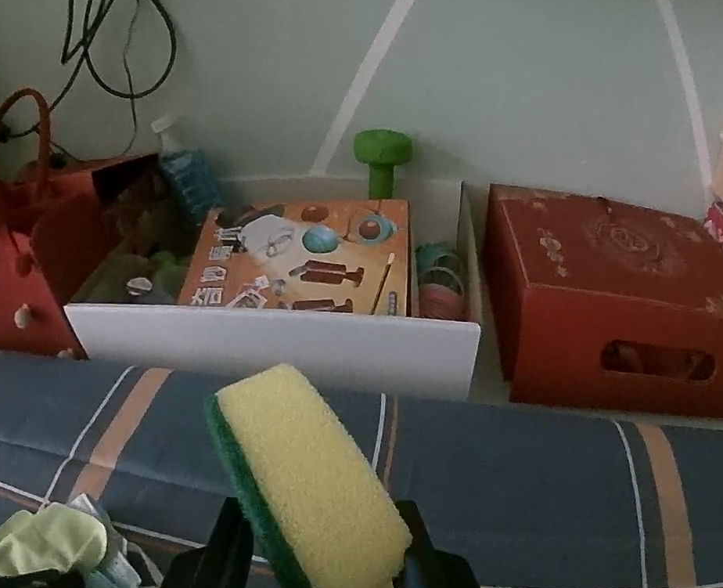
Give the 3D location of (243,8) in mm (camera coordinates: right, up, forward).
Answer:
(-138, 381, 537)

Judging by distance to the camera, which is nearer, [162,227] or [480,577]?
[480,577]

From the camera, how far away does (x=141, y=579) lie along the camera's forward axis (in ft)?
0.764

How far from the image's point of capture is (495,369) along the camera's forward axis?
492mm

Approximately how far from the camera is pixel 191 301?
1.560ft

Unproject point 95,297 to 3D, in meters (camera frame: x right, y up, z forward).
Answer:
(-0.278, 0.006, 0.456)

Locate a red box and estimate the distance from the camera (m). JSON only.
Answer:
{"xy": [620, 303], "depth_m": 0.418}

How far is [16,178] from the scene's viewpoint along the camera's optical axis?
51.9 cm

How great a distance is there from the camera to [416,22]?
53.2cm

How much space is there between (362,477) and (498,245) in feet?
1.616

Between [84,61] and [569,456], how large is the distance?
30.01 inches

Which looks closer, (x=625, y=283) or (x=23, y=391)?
(x=23, y=391)

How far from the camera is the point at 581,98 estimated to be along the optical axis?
549 millimetres

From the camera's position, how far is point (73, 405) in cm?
36.7

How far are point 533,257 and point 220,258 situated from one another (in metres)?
0.326

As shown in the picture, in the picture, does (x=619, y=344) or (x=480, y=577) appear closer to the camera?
(x=480, y=577)

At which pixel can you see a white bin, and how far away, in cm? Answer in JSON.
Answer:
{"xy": [275, 335], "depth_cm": 41.0}

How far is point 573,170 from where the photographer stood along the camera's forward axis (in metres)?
0.604

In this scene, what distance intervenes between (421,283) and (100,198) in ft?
1.257
